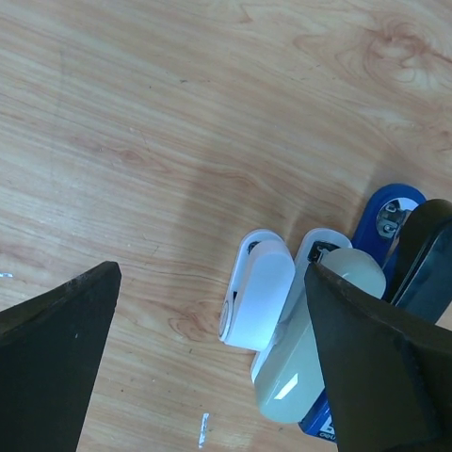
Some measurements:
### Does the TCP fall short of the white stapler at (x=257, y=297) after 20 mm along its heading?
No.

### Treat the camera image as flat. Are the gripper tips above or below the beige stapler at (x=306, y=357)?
Above.

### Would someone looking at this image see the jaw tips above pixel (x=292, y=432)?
Yes.

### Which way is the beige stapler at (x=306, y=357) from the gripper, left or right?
Right.

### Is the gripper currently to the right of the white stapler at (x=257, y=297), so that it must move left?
No.

